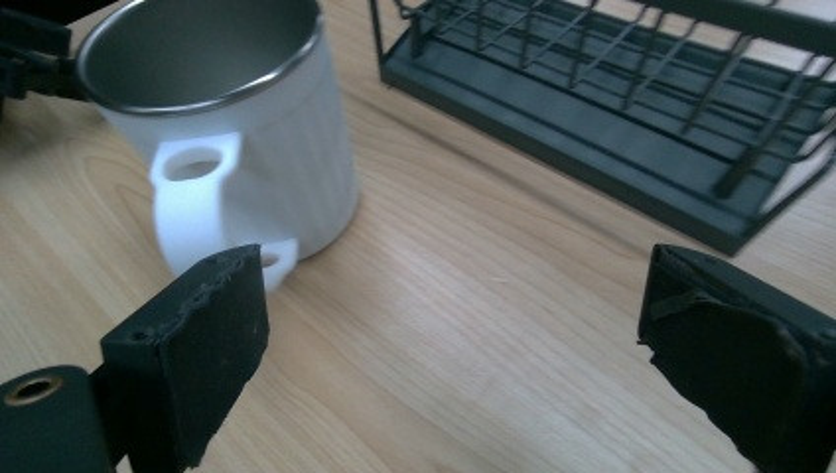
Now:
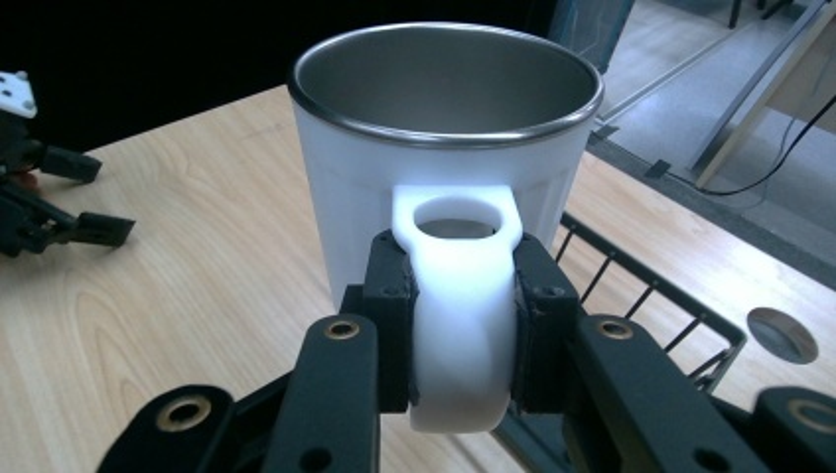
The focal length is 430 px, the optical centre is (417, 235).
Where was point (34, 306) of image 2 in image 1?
[39, 178]
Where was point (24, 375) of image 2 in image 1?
[49, 241]
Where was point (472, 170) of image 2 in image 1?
moved
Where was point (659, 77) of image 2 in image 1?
out of view
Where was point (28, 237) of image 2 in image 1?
[0, 77]
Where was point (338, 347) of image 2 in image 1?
on the gripper
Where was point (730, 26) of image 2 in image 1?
out of view
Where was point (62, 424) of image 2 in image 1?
[106, 277]
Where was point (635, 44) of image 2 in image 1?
out of view
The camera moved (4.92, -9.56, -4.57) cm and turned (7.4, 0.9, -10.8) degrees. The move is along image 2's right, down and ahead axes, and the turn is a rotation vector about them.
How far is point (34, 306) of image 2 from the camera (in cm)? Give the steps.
In image 1: (39, 178)
Lens distortion: small
With the camera's turn undone = (39, 178) rotated by (-7.4, -0.9, 10.8) degrees = (47, 163)
Disparity in y = 163 - 306 = -143 px
Pixels from centre = 163 - 235 = -72 px
Depth = (focal length × move down - pixels from centre × move ahead) / disparity = (430 × (-9.56) - (-72) × (-4.57)) / (-143) = (-4110.8 - 329.04) / (-143) = -4439.84 / (-143) = 31.0 cm
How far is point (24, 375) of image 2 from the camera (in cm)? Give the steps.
In image 1: (49, 241)
Lens distortion: small
With the camera's turn undone = (49, 241) rotated by (-7.4, -0.9, 10.8) degrees = (38, 226)
Disparity in y = 226 - 375 = -149 px
Pixels from centre = 226 - 235 = -9 px
Depth = (focal length × move down - pixels from centre × move ahead) / disparity = (430 × (-9.56) - (-9) × (-4.57)) / (-149) = (-4110.8 - 41.13) / (-149) = -4151.93 / (-149) = 27.9 cm
